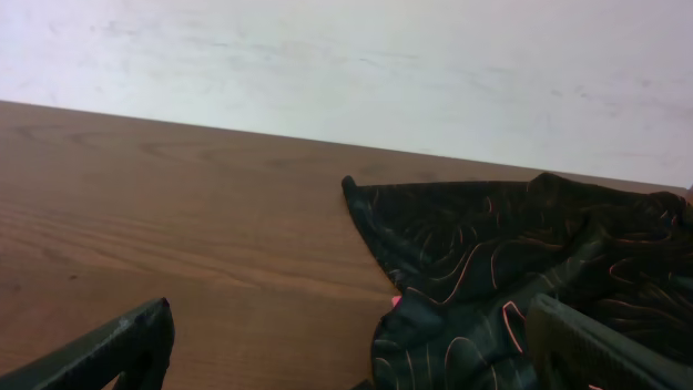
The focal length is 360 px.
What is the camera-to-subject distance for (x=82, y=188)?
416 millimetres

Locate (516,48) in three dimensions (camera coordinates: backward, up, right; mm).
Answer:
(-507, 208, 241)

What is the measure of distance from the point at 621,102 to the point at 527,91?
0.455ft

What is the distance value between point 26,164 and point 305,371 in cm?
45.2

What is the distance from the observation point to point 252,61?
559 mm

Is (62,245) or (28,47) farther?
(28,47)

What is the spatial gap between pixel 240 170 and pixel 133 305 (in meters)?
0.241

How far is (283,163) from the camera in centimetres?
52.4

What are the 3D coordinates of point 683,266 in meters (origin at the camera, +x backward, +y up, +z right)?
(-0.359, -0.072, 0.338)

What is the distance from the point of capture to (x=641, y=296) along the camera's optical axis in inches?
12.50

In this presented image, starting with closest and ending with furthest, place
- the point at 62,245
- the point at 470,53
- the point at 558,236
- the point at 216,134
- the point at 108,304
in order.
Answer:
the point at 108,304 < the point at 62,245 < the point at 558,236 < the point at 470,53 < the point at 216,134

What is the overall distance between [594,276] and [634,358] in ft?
1.099

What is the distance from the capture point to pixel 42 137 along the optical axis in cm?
51.4

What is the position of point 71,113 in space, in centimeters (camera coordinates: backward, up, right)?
(-59.9, 13.7, -46.3)

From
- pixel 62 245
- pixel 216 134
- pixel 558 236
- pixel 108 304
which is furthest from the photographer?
pixel 216 134

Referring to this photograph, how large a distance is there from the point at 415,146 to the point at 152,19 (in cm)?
45.5

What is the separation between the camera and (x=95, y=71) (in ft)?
1.960

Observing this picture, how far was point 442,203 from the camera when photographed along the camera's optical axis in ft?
1.492

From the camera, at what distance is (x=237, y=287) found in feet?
1.033

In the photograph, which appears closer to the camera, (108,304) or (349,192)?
(108,304)

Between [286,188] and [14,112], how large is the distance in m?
0.494

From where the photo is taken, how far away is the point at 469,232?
40.2cm
